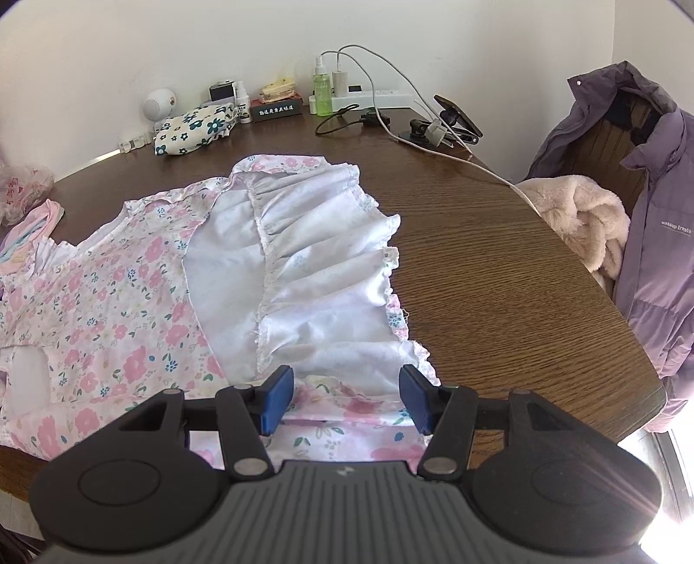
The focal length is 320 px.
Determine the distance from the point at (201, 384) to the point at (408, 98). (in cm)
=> 66.1 cm
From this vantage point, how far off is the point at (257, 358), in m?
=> 0.182 m
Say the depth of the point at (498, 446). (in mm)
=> 138 mm
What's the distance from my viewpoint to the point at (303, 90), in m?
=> 0.645 m
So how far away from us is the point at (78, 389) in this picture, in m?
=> 0.170 m
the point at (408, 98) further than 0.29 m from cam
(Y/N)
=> Y
